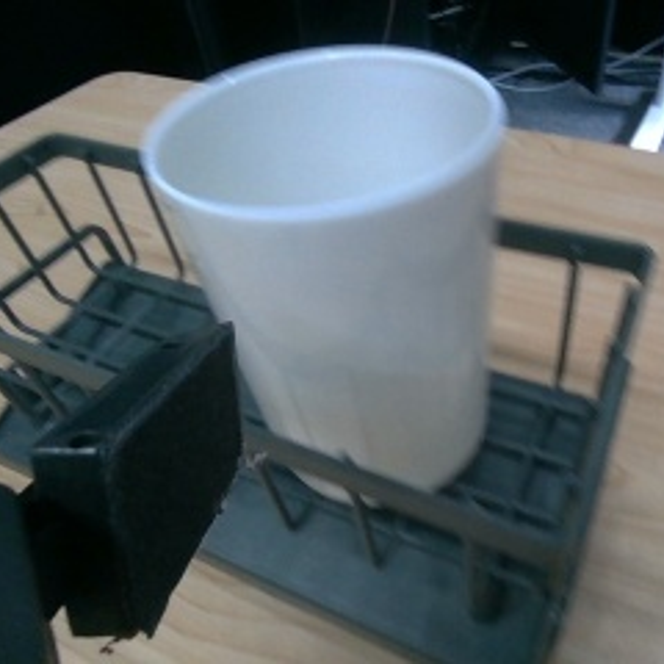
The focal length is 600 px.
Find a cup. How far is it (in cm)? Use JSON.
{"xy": [319, 159], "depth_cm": 16.3}
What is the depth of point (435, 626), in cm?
17.6
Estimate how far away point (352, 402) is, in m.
0.138
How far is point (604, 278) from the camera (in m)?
0.305
